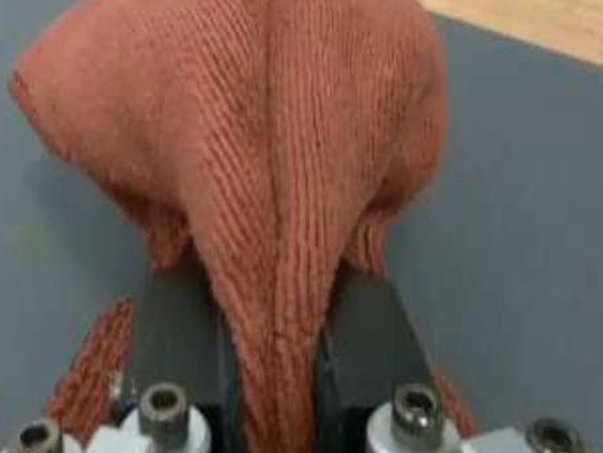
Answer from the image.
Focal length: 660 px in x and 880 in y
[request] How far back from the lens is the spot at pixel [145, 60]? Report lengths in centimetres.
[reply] 13.4 cm
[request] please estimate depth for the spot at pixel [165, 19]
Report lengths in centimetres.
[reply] 13.2 cm
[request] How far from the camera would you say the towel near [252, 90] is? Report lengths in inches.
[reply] 4.8 in
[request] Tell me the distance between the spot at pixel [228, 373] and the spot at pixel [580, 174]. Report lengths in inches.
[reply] 6.7 in
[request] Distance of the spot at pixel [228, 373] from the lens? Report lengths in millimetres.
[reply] 101 mm
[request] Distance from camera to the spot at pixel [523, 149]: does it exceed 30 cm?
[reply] no
